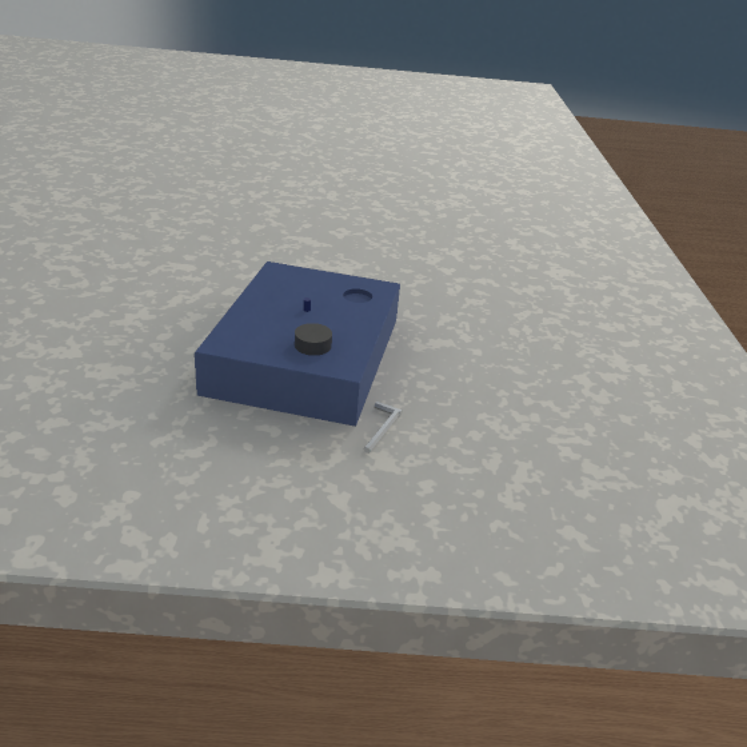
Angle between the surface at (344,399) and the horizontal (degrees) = 90
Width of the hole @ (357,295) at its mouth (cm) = 1.8
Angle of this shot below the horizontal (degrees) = 34
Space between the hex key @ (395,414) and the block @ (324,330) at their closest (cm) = 0.6
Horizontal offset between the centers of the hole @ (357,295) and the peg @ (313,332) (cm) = 6.3
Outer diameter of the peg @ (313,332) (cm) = 2.0
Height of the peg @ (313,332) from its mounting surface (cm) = 0.8
